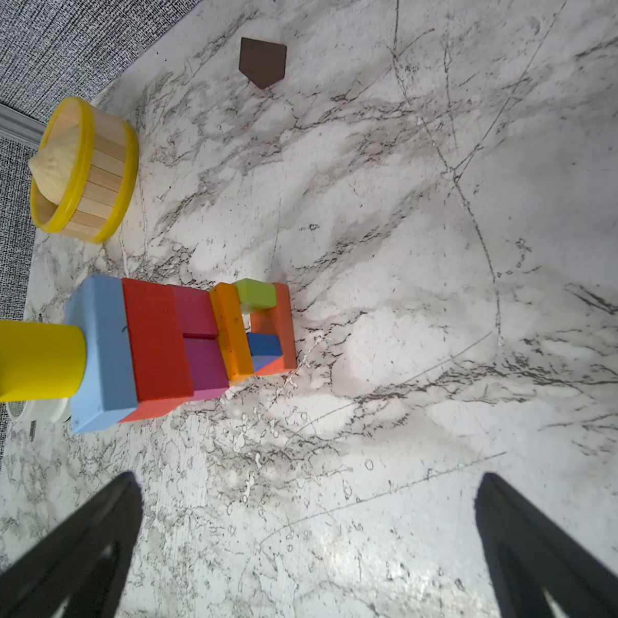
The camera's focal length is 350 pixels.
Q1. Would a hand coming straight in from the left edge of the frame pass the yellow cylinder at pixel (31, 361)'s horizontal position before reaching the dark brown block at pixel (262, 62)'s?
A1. yes

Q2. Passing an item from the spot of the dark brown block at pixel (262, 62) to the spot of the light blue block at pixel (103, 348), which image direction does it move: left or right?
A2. left

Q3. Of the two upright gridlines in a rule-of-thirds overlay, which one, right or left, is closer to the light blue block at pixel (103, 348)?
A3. left

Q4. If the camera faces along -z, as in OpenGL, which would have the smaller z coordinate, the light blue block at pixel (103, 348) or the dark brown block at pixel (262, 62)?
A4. the dark brown block

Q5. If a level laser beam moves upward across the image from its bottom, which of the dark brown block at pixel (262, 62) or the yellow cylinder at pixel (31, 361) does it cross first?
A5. the yellow cylinder

